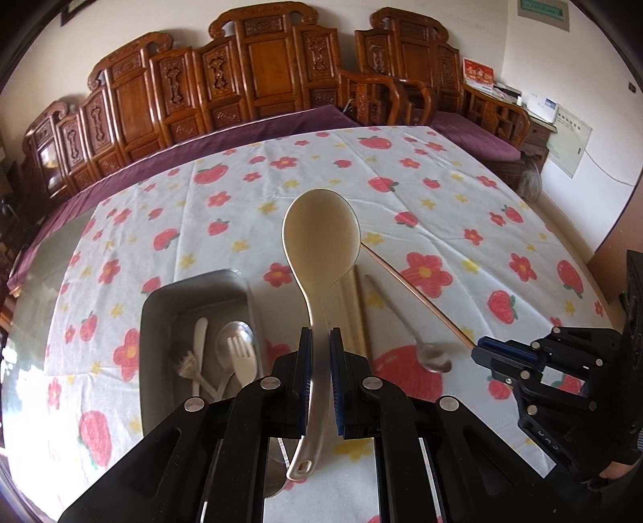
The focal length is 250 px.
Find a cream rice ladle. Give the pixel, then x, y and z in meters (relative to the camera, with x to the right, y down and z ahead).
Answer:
(322,233), at (0.000, -0.022, 0.137)

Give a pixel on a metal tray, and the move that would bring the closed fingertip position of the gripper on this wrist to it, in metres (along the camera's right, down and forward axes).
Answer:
(193, 290), offset (-0.135, -0.017, 0.107)

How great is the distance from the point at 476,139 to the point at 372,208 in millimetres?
874

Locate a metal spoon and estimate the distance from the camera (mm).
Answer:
(432, 356), 226 mm

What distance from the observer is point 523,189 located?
1.17m

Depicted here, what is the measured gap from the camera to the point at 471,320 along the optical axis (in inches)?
9.72

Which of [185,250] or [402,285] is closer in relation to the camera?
[402,285]

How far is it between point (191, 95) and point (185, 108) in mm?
72

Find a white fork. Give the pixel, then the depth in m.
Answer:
(243,358), 0.219 m

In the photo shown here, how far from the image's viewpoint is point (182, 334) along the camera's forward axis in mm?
246

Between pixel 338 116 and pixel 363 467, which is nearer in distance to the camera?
pixel 363 467

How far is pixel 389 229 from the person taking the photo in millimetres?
337

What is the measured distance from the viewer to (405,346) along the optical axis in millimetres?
236

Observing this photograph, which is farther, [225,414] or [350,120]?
[350,120]

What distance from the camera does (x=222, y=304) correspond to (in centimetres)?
26.6

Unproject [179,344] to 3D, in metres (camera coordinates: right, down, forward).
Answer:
(-0.161, 0.080, 0.238)

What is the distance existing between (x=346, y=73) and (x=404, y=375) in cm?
118.9

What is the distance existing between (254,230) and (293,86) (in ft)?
3.35

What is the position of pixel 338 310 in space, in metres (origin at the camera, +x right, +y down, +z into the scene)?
(0.019, 0.040, 0.263)

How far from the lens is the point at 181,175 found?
1.573 feet

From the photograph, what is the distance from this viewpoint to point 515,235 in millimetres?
330
